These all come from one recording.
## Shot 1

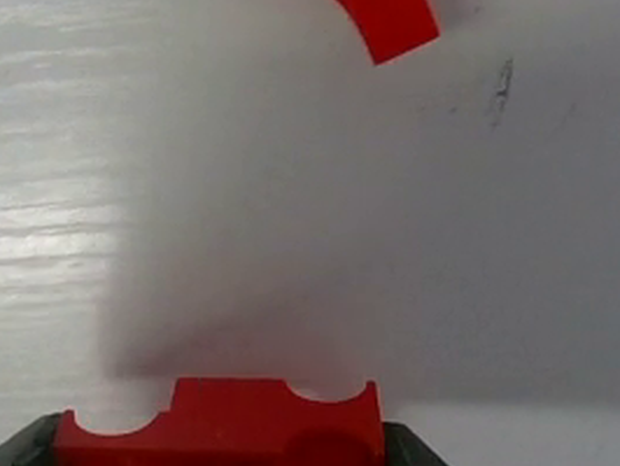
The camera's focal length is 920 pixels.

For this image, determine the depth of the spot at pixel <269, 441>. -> Somewhere near 130 mm.
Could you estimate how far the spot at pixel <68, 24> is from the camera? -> That's 136 mm.
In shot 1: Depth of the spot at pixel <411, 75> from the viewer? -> I'd say 139 mm.
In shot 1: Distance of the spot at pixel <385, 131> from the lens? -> Estimated at 142 mm.
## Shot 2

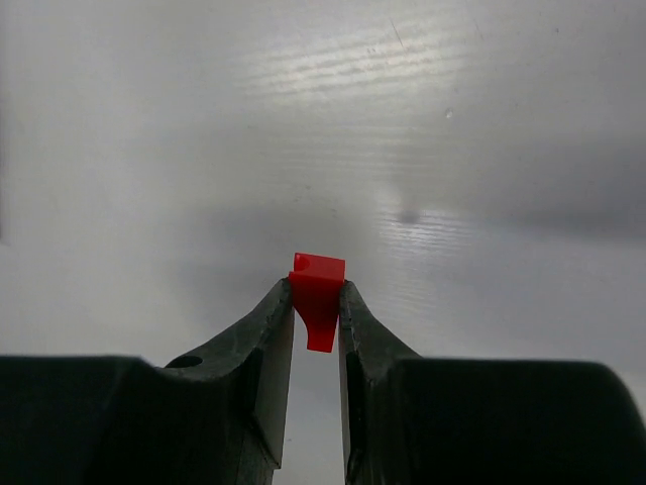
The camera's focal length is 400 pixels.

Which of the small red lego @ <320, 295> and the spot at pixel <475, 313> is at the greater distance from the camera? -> I'd go with the spot at pixel <475, 313>.
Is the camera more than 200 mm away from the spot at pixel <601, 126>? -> nope
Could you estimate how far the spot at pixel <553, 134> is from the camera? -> I'd estimate 156 mm.
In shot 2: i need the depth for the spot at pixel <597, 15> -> 137 mm.
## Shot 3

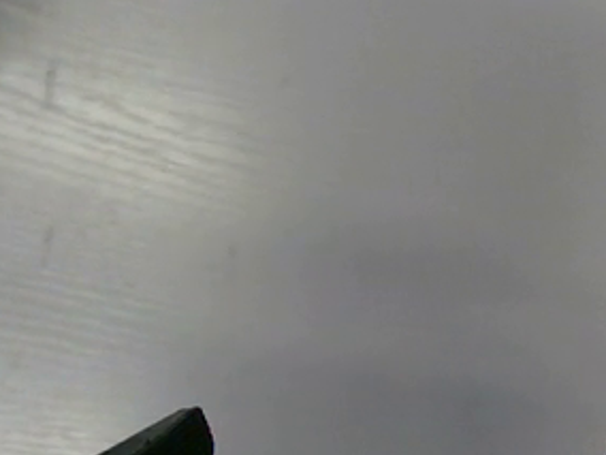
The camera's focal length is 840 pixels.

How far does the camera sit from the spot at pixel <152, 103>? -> Estimated at 312 mm.
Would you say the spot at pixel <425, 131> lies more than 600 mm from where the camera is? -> nope
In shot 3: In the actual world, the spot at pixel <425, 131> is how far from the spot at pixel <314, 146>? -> approx 42 mm
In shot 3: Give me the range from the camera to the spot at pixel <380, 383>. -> The spot at pixel <380, 383> sits about 318 mm away.
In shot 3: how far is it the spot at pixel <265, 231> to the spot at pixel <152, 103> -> Just about 59 mm.
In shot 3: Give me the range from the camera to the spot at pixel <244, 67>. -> Somewhere near 314 mm.
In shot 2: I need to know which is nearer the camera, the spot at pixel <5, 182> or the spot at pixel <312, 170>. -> The spot at pixel <312, 170> is closest.
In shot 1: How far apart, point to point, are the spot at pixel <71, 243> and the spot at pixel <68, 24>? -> My estimate is 35 mm.
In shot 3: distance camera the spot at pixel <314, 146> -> I'd estimate 316 mm.
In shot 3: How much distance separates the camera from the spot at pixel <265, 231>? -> The depth is 315 mm.
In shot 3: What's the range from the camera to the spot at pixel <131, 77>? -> Estimated at 312 mm.
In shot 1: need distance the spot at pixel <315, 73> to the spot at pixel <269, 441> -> Roughly 54 mm.
